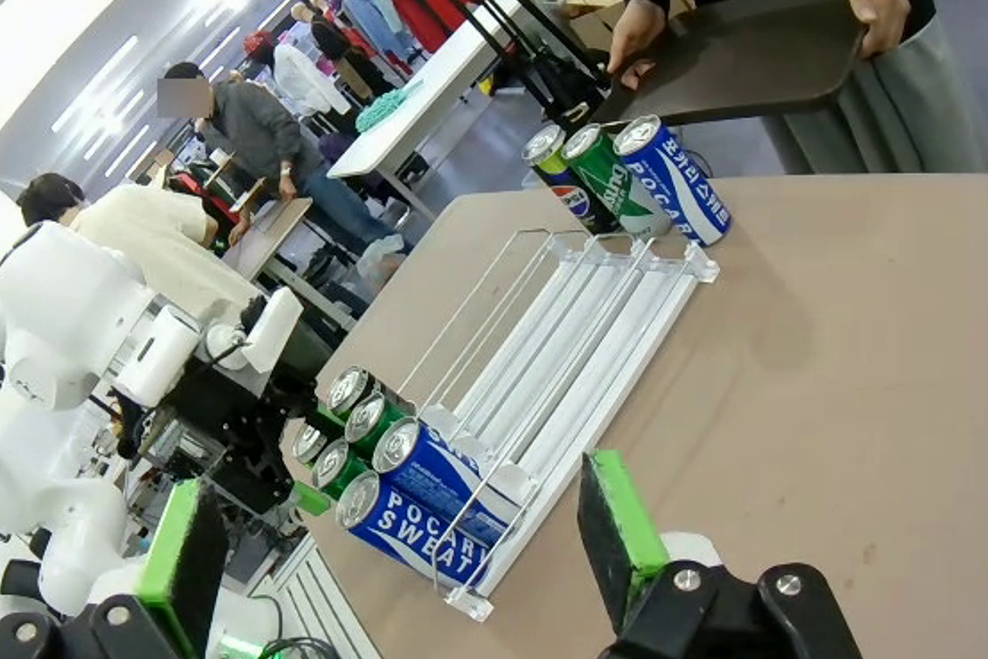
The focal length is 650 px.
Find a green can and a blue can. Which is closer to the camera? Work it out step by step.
Green can: at (592, 154), depth ≈ 61.2 cm
Blue can: at (413, 458), depth ≈ 47.7 cm
Comparison: 47.7 < 61.2
Closer to the camera: blue can
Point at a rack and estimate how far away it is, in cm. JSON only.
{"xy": [547, 365], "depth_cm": 65.0}
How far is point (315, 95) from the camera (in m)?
4.28
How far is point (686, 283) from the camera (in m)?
0.56
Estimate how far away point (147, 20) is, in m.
3.98
